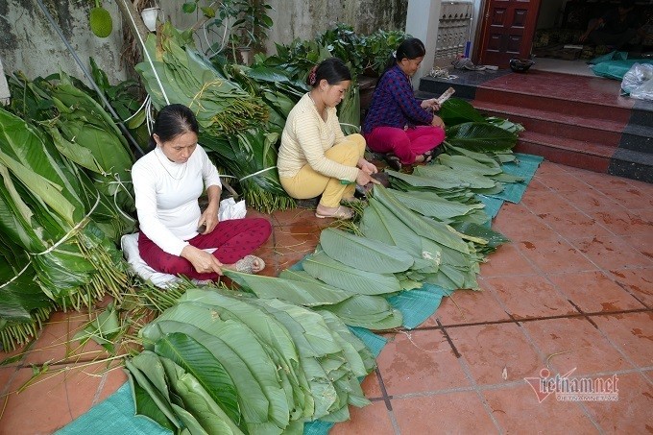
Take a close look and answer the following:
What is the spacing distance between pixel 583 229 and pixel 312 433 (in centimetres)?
224

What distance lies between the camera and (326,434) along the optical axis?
4.56 ft

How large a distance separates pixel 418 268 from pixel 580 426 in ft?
2.85

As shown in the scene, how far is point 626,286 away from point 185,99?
253 cm

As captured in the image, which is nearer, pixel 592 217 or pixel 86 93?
pixel 86 93

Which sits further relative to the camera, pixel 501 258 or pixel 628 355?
pixel 501 258

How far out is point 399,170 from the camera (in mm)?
3389

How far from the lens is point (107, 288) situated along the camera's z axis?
6.29 feet

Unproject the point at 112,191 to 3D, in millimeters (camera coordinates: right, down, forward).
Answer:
(-1047, -127, 2098)

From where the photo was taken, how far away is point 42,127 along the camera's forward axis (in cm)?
202

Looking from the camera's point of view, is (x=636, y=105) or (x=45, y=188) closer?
(x=45, y=188)

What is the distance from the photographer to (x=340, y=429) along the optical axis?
55.9 inches

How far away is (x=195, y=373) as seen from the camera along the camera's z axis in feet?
4.31

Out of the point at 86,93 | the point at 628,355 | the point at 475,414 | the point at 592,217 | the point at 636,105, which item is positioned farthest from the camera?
the point at 636,105

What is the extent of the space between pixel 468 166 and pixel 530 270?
1112 mm

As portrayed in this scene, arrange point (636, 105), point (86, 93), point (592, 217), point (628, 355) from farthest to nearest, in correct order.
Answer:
1. point (636, 105)
2. point (592, 217)
3. point (86, 93)
4. point (628, 355)

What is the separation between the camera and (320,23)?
4.94 meters

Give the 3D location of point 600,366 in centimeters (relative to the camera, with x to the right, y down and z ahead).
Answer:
(110, 60, 172)

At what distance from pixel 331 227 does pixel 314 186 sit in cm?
28

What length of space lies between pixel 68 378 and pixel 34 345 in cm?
29

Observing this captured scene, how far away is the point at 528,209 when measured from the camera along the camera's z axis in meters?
2.93

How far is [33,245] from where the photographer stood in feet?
5.45

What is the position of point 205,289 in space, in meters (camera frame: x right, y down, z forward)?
(-0.49, 0.29, 1.75)
